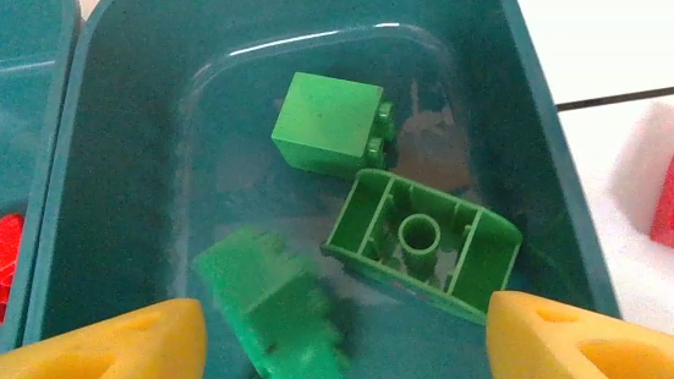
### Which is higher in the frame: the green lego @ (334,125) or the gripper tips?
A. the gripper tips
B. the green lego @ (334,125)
B

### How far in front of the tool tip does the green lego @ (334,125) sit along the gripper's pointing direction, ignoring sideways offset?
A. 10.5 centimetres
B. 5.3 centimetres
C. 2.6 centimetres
A

